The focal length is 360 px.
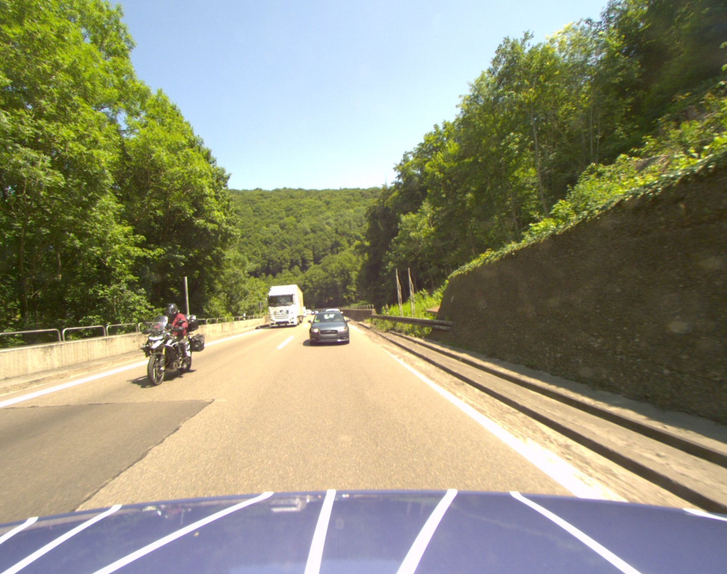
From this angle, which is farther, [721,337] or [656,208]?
[656,208]

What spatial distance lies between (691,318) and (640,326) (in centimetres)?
62

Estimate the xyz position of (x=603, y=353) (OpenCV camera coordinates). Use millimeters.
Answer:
(3415, 987, 5451)

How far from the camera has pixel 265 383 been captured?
7791 millimetres

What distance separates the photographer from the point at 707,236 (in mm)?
4616

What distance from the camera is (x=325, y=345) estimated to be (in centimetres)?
1555

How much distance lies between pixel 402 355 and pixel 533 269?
5.42m

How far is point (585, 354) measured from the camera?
5850 mm

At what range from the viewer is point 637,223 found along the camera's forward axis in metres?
5.73

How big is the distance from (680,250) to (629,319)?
1022 millimetres

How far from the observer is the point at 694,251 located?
4.70 metres

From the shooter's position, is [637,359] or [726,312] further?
[637,359]

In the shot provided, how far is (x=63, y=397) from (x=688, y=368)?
34.2ft

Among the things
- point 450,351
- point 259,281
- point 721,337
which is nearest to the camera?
point 721,337

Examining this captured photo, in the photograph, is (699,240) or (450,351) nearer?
(699,240)

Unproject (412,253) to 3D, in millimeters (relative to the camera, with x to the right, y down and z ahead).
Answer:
(8606, -6002, 68366)

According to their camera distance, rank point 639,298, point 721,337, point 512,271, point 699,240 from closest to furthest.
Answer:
point 721,337 < point 699,240 < point 639,298 < point 512,271

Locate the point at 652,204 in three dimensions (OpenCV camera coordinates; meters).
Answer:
(4.02, -1.13, 5.54)

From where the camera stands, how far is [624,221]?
19.7ft

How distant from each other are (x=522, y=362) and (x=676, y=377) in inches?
122

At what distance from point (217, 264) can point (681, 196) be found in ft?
126

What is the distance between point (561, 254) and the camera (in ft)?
24.0

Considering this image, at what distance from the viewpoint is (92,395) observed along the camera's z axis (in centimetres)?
708
